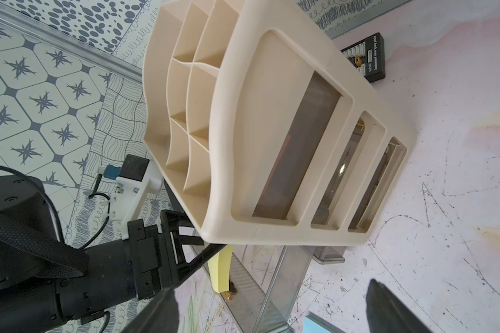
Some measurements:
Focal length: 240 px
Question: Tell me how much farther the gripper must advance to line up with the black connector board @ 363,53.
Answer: 35.6 cm

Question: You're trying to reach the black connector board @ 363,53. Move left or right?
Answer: right

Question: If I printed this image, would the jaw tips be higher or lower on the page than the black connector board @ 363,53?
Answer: lower

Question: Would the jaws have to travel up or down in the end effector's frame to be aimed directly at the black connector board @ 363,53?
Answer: up

